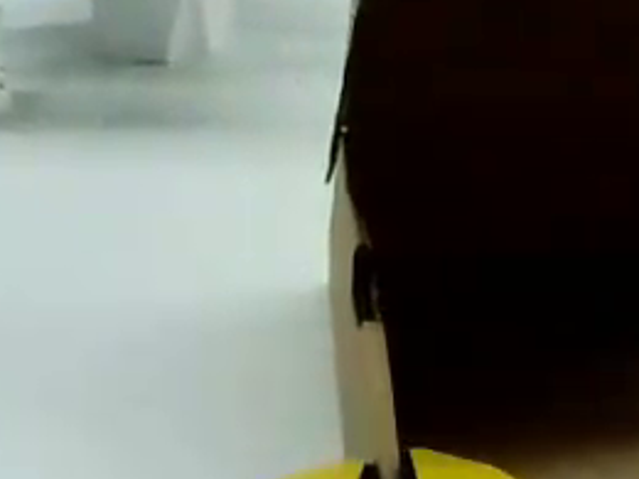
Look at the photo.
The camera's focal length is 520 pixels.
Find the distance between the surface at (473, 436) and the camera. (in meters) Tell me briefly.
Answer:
I'd say 0.201 m.
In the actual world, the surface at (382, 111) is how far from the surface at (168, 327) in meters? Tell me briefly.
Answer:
It comes to 0.143 m.
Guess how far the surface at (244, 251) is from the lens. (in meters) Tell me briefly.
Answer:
That's 0.280 m.
